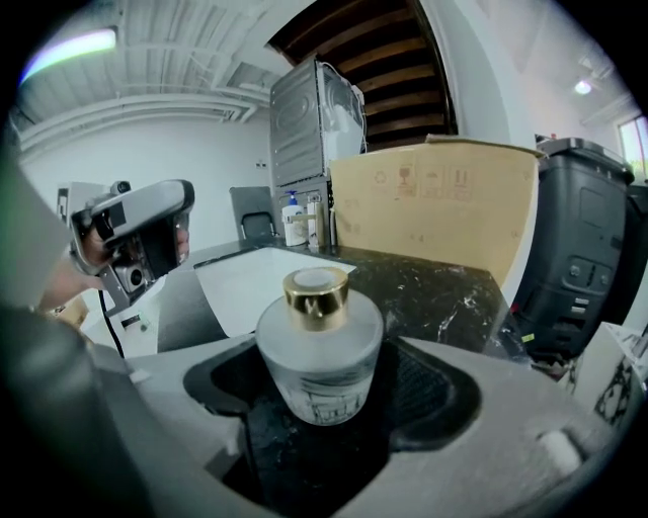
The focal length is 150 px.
### How far does the camera sit from pixel column 347, row 171?
Approx. 40.0 cm

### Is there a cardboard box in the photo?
Yes, there is a cardboard box.

### Identify whichever of pixel column 406, row 283 and pixel column 393, row 186 lies farther from the camera.
Pixel column 393, row 186

### Estimate depth: pixel column 431, row 252.
Approx. 33.7 cm

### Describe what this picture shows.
A wide-angle view of a workspace shows a clear bottle with a gold-coloured top in front of a dark marbled surface, with a cardboard box behind it and a hand holding a device at the left.

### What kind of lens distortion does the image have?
Fisheye distortion with dark corners

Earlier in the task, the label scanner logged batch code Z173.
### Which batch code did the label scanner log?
Z173

### depth from camera for the bottle seen at column 319, row 349
Approx. 5.3 cm

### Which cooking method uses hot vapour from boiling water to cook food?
Steaming

